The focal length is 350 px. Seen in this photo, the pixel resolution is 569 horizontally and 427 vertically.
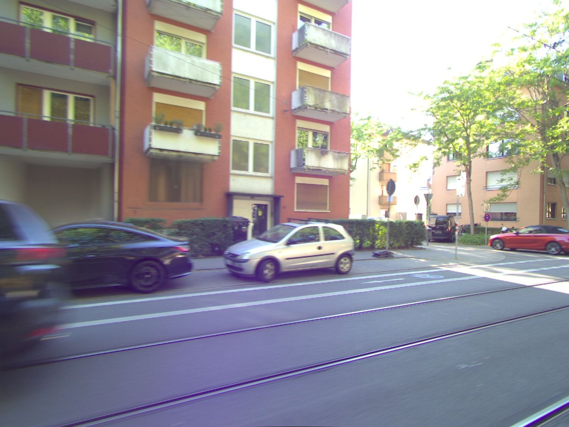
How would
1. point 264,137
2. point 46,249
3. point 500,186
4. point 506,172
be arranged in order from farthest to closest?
point 506,172 → point 500,186 → point 264,137 → point 46,249

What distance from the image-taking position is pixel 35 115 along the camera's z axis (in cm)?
1293

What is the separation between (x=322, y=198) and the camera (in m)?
18.2

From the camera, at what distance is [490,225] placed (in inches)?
1169

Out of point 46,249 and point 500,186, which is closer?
point 46,249

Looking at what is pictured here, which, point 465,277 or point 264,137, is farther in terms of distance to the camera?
point 264,137

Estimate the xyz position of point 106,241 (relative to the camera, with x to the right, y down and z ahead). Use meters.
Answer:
(-1.68, 0.25, 3.37)

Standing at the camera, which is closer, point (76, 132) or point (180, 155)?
point (76, 132)

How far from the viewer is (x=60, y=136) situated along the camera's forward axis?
12.1 m

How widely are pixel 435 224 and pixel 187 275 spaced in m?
23.1

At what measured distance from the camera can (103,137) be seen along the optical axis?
12.7m

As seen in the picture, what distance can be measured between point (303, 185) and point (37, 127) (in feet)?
35.4

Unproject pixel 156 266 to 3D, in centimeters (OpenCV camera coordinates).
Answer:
(-272, 107, 753)

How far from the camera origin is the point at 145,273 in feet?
24.7

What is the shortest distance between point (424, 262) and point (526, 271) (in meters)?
3.04

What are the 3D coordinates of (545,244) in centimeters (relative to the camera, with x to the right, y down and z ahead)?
(1297, 147, 1691)

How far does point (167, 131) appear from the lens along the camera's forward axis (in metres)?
13.2

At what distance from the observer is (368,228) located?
16487 mm

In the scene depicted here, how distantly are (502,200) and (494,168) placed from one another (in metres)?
3.02

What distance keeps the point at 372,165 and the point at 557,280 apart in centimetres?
2997

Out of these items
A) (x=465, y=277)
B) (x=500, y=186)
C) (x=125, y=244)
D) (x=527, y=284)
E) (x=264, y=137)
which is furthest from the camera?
(x=500, y=186)

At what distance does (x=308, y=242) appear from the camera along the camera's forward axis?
9.39 meters

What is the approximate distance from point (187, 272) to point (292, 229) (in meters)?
2.97
